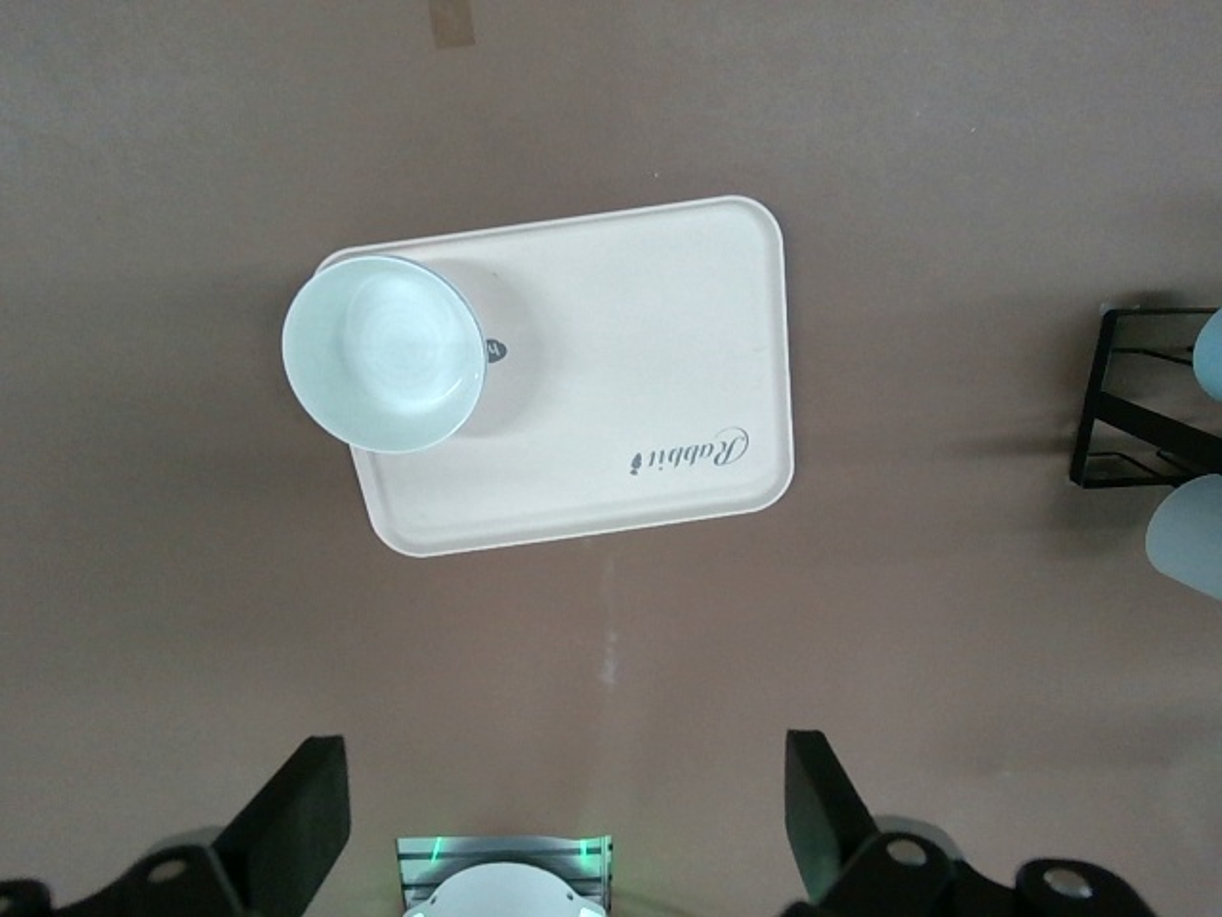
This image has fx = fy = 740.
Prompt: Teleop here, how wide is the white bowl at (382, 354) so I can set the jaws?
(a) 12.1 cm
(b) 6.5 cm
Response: (a)

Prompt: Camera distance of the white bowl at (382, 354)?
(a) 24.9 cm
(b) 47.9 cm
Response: (b)

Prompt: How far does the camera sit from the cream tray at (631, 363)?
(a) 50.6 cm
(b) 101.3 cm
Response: (a)

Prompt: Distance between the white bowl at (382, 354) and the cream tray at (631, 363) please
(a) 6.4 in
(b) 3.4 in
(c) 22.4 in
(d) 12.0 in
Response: (a)

